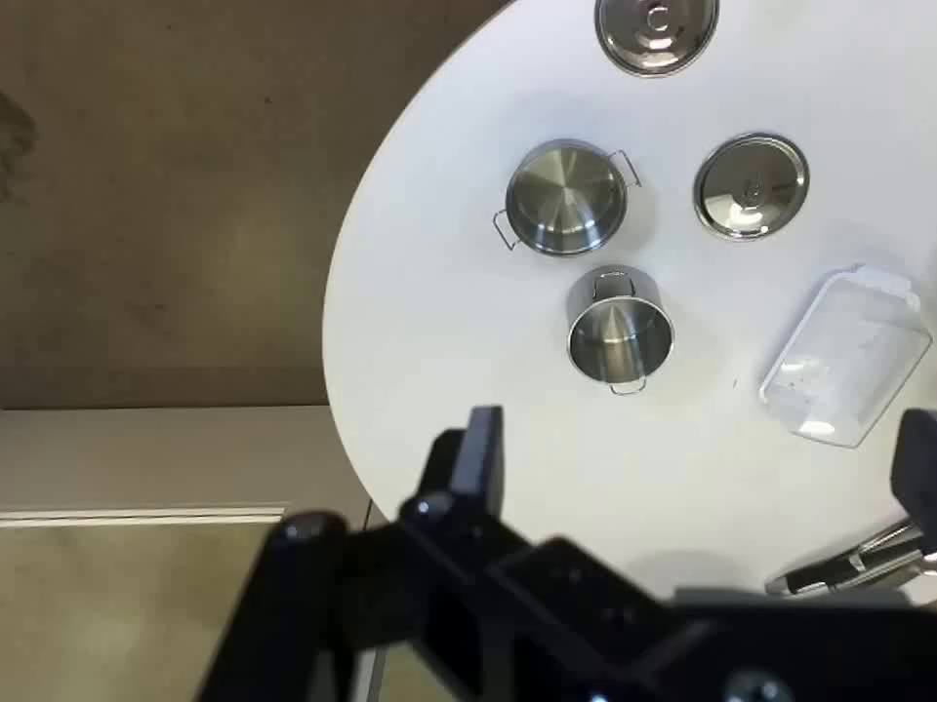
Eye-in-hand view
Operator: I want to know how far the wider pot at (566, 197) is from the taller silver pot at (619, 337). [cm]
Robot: 14 cm
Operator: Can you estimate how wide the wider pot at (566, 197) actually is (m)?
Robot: 0.10 m
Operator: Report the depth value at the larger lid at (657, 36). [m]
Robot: 0.55 m
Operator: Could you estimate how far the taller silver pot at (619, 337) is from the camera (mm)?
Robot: 672 mm
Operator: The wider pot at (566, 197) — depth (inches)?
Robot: 24 in
